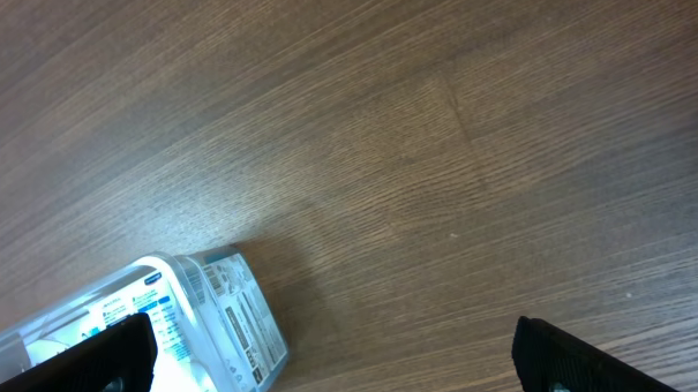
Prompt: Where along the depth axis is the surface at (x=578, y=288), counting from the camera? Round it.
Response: 26 centimetres

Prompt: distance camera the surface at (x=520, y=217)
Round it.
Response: 26 centimetres

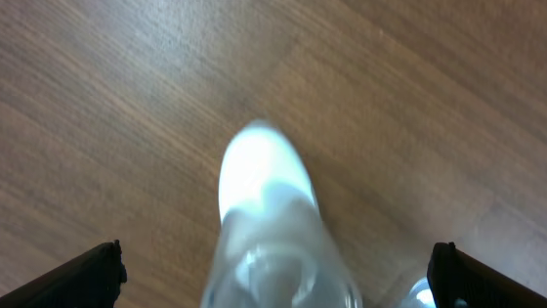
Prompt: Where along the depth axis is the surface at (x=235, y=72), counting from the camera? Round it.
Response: 19 centimetres

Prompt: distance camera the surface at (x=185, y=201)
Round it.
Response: 20 centimetres

